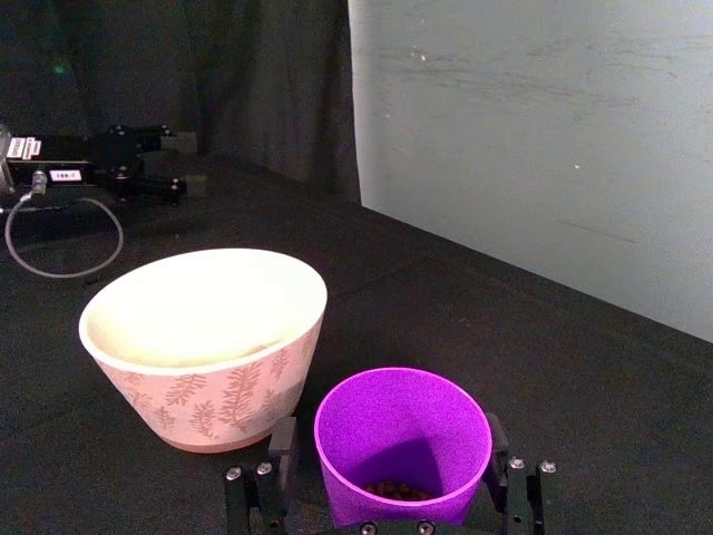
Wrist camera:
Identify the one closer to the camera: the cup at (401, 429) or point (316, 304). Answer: the cup at (401, 429)
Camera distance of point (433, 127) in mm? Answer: 834mm
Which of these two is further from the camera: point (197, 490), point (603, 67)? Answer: point (603, 67)
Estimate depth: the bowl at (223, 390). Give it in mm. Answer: 204mm
